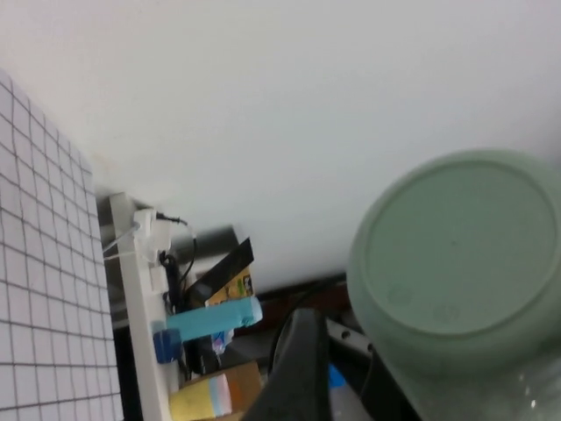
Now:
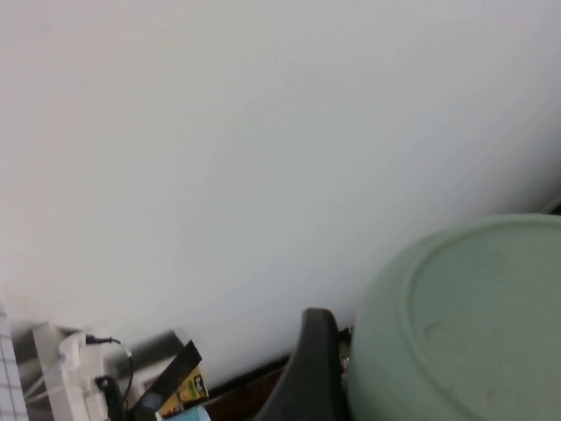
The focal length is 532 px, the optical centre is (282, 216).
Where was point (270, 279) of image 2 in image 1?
[334, 189]
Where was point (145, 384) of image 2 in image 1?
[197, 275]
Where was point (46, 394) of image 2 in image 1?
[118, 256]
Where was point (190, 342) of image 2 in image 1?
[247, 240]
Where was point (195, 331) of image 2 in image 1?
[254, 230]
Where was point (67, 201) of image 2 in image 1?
[163, 66]
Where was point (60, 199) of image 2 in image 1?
[158, 63]
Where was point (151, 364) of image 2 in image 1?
[208, 256]
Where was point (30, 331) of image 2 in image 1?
[107, 198]
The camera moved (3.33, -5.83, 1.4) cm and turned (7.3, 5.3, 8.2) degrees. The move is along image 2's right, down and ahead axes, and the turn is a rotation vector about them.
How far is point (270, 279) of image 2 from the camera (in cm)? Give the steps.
Match in image 1: (334, 189)
Lens distortion: small
Without the rotation = (334, 189) rotated by (-7.3, -5.3, -8.2) degrees = (285, 253)
Shift in y = 253 - 279 = -26 px
Pixels from centre = 253 - 216 = 37 px
Depth = (focal length × move down - pixels from centre × move ahead) / shift = (532 × (-5.83) - 37 × 1.4) / (-26) = (-3101.56 - 51.8) / (-26) = -3153.36 / (-26) = 121.3 cm
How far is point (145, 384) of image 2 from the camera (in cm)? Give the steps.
Match in image 1: (197, 275)
Lens distortion: small
Without the rotation = (197, 275) rotated by (-7.3, -5.3, -8.2) degrees = (158, 362)
Shift in y = 362 - 384 = -22 px
Pixels from centre = 362 - 216 = 146 px
Depth = (focal length × move down - pixels from centre × move ahead) / shift = (532 × (-5.83) - 146 × 1.4) / (-22) = (-3101.56 - 204.4) / (-22) = -3305.96 / (-22) = 150.3 cm
